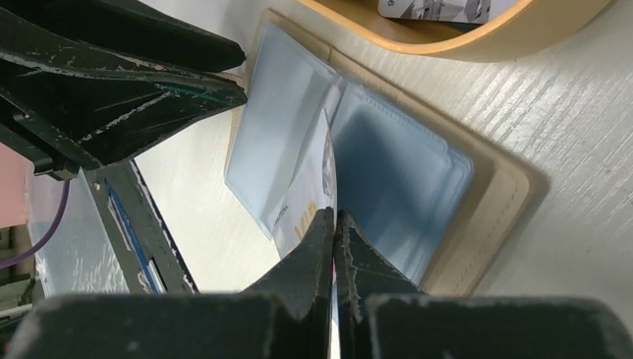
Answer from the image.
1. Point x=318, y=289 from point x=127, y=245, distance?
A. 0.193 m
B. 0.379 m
B. 0.379 m
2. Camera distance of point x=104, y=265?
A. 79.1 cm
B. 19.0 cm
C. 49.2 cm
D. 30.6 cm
C. 49.2 cm
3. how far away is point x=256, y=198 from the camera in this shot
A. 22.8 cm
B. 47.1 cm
A. 22.8 cm
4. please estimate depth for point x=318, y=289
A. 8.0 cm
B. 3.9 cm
A. 8.0 cm
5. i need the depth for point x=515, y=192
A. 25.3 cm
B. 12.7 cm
B. 12.7 cm
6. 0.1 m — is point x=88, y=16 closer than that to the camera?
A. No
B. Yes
A. No
